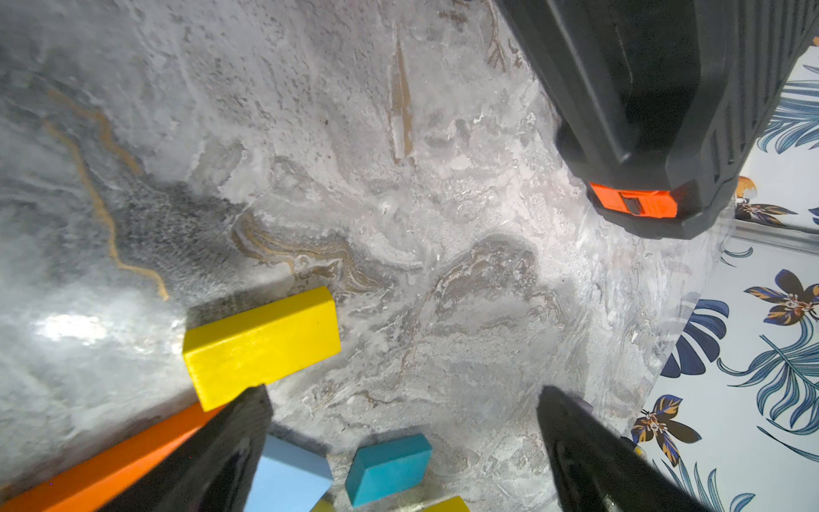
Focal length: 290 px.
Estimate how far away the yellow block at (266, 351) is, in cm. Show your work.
Physical span ≈ 3.3 cm
Endpoints: (251, 309), (277, 379)
Span in pixels = √((277 − 251)² + (379 − 309)²) = 75 px
Depth = focal length × physical span / span in pixels = 290 × 3.3 / 75 = 12.8 cm
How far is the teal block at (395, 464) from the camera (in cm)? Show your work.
Physical span ≈ 6.4 cm
Endpoints: (345, 482), (431, 452)
Span in pixels = √((431 − 345)² + (482 − 452)²) = 91 px
Depth = focal length × physical span / span in pixels = 290 × 6.4 / 91 = 20.4 cm
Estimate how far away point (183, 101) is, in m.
0.100
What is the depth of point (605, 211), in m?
0.244
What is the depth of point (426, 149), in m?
0.156
